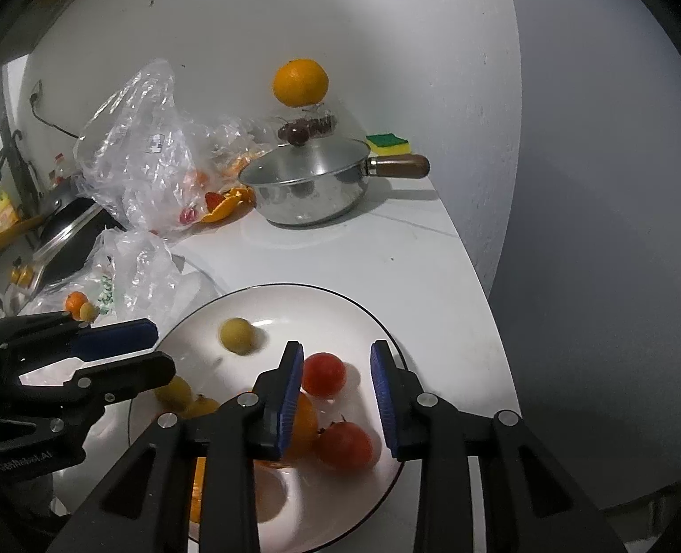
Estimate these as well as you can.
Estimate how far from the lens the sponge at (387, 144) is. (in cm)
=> 45.9
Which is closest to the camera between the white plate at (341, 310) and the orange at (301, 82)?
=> white plate
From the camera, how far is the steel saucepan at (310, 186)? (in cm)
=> 26.8
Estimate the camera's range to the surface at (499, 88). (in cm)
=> 40.5
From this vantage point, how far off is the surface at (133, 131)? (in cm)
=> 27.5
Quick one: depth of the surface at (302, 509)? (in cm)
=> 10.0
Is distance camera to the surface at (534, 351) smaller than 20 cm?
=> No.
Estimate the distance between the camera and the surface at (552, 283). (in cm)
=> 30.8
